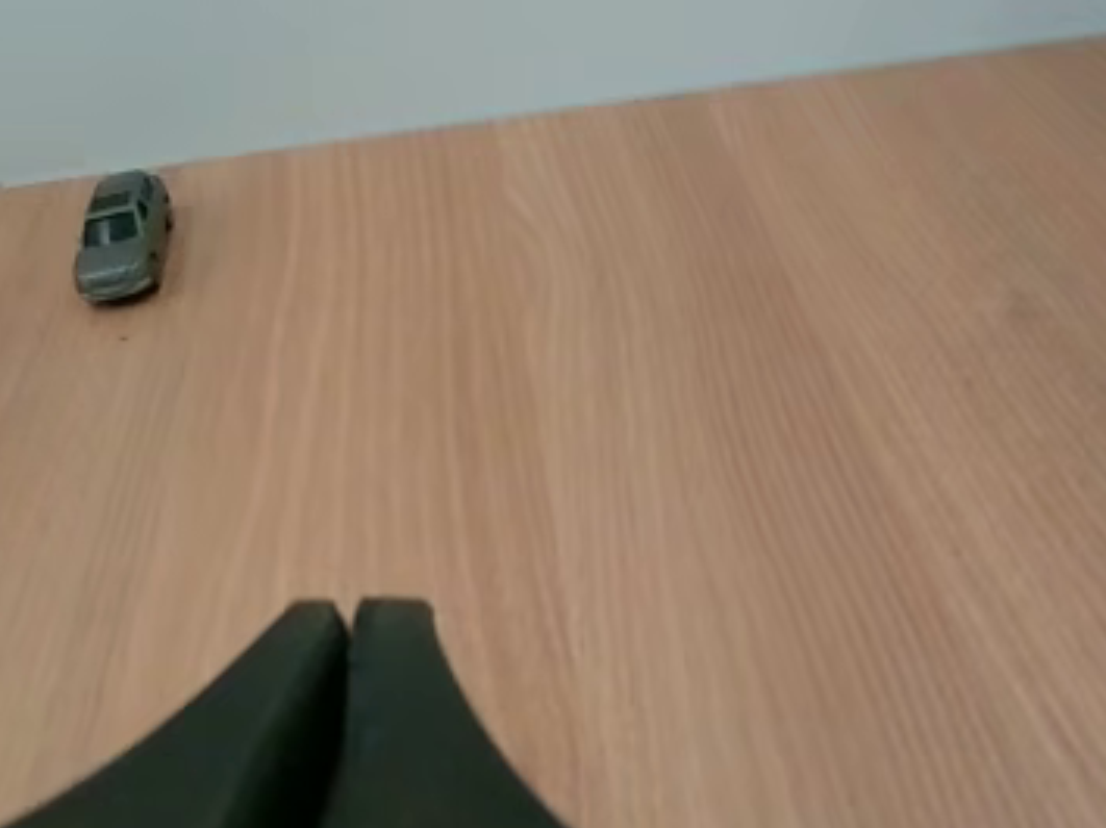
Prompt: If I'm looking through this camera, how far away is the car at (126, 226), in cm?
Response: 41.2

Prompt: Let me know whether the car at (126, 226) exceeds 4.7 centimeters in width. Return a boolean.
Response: False

